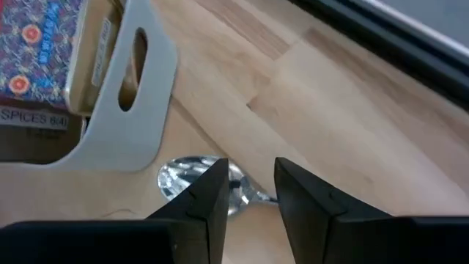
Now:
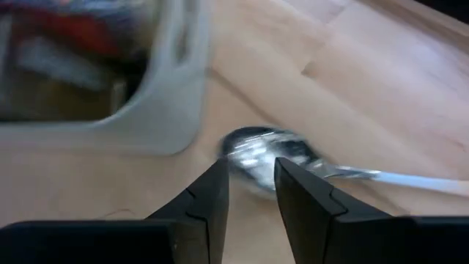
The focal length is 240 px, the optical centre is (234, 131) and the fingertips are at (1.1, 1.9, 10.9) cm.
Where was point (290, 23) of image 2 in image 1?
[244, 58]
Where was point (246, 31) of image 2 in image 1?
[206, 65]
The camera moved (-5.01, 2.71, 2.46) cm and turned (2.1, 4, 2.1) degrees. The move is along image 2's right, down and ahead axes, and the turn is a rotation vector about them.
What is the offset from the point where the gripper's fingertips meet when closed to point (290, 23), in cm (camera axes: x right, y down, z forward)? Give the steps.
Same point in image 1: (244, 58)
Lens distortion: small
With the camera's turn undone = (244, 58) rotated by (-2.1, -4, -2.1) degrees = (225, 68)
Parallax in x = 225 - 290 = -65 px
Pixels from centre = 225 - 234 = -9 px
Depth = (focal length · move right - pixels from centre · move ahead) / parallax = (240 · (-5.01) - (-9) · 2.46) / (-65) = (-1202.4 - (-22.14)) / (-65) = -1180.26 / (-65) = 18.2 cm
Right of the camera = (x - centre x) · depth / focal length = (290 - 234) · 18.2 / 240 = 4.2 cm
Down from the camera = (y - centre y) · depth / focal length = (23 - 131) · 18.2 / 240 = -8.2 cm
From the fingertips = (right, down, depth) - fingertips = (4.2, -8.2, 18.2) - (1.1, 1.9, 10.9) = (3.1, -10.1, 7.3) cm
Between the fingers? no
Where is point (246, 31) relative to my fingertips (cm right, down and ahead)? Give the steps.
Same point in image 1: (206, 65)
Lens distortion: small
With the camera's turn undone = (206, 65) rotated by (-2.1, -4, -2.1) degrees = (187, 75)
Parallax in x = 187 - 246 = -59 px
Pixels from centre = 187 - 234 = -47 px
Depth = (focal length · move right - pixels from centre · move ahead) / parallax = (240 · (-5.01) - (-47) · 2.46) / (-59) = (-1202.4 - (-115.62)) / (-59) = -1086.78 / (-59) = 18.4 cm
Right of the camera = (x - centre x) · depth / focal length = (246 - 234) · 18.4 / 240 = 0.9 cm
Down from the camera = (y - centre y) · depth / focal length = (31 - 131) · 18.4 / 240 = -7.7 cm
From the fingertips = (right, down, depth) - fingertips = (0.9, -7.7, 18.4) - (1.1, 1.9, 10.9) = (-0.2, -9.6, 7.5) cm
Between the fingers? no
